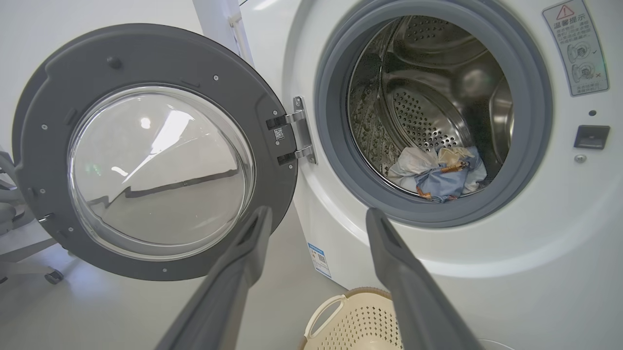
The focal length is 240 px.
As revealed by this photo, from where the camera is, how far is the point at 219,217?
452mm

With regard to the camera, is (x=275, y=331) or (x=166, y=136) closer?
(x=166, y=136)

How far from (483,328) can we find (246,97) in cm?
52.8

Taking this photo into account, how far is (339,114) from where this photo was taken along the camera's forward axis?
17.98 inches

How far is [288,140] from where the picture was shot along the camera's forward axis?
0.464 m

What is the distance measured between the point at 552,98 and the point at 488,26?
9.1cm

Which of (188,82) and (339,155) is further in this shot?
(339,155)

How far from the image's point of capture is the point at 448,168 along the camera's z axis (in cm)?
41.6

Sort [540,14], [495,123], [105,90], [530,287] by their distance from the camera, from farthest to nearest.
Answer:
[495,123], [105,90], [530,287], [540,14]

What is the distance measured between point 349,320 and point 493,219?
335 mm

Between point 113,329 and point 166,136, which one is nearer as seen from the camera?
point 166,136

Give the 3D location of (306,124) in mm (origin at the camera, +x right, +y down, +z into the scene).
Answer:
(-13, -99, 467)

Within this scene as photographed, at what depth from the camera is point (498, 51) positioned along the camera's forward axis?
225 mm

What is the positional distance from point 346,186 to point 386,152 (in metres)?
0.173

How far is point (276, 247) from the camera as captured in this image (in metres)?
0.885

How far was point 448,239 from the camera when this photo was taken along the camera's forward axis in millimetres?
361

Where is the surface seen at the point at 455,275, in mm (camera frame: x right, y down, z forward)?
(214, 152, 356)

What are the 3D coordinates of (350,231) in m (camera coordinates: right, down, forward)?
(0.077, 0.117, 0.496)

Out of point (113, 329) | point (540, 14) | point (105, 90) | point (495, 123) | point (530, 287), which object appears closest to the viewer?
point (540, 14)

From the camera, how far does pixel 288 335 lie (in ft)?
1.854

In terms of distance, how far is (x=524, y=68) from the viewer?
218mm

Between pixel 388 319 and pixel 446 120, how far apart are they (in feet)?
1.552

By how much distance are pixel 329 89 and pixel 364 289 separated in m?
0.387
